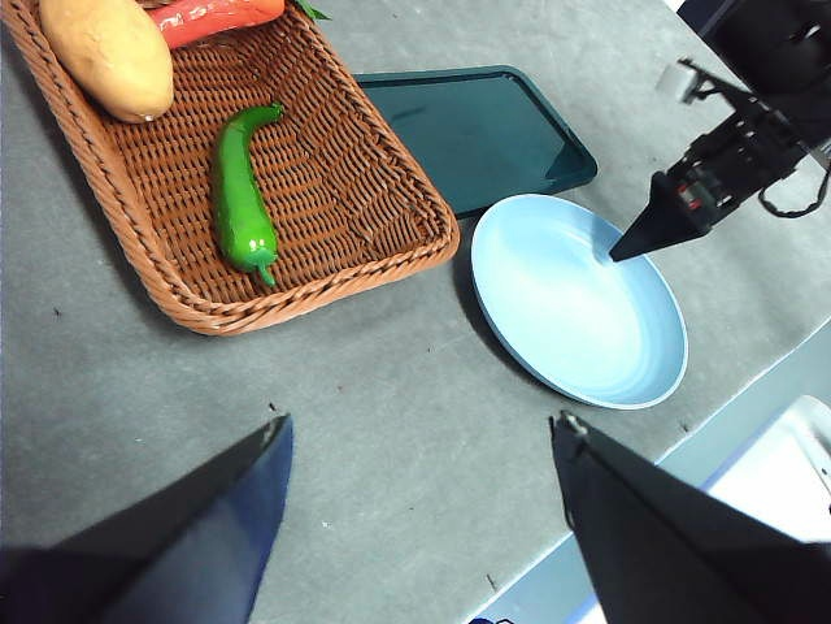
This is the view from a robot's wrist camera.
Prompt: After giving the photo a quarter turn to the left, is the gripper above or below the potato?
Response: above

Prompt: Cropping away the half of the image without the potato, which half would be kept, left or right?
Response: left

Prompt: Measured horizontally, which side edge of the photo is a longer distance from the glossy pepper located at (243, 224): right or left?
Response: right

Prompt: To spot the glossy pepper located at (243, 224) near the end of an edge-to-edge sweep of the photo, should the sweep begin at the right or left edge?
Response: right

